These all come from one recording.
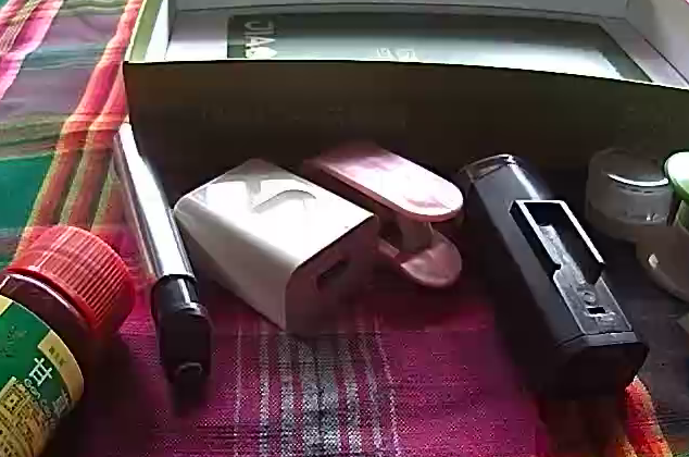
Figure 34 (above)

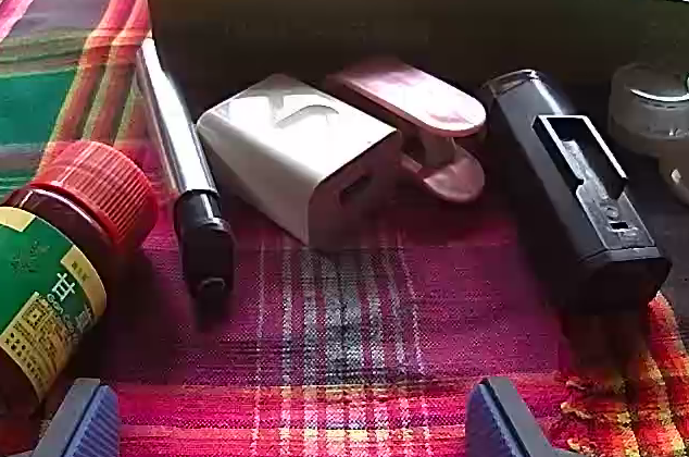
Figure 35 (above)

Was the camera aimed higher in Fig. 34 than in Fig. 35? yes
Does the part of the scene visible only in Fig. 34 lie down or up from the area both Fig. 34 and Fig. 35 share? up
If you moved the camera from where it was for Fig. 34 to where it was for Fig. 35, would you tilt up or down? down
